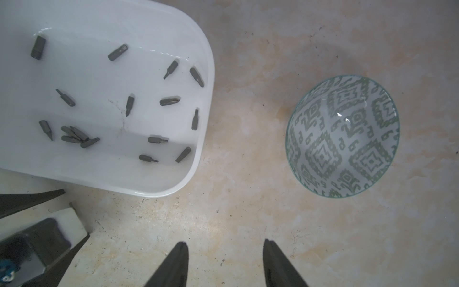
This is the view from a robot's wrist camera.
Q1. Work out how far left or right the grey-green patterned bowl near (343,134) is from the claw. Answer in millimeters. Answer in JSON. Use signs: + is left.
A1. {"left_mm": -149}

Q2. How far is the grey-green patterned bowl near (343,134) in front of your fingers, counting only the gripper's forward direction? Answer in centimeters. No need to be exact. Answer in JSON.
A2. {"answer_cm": 13}

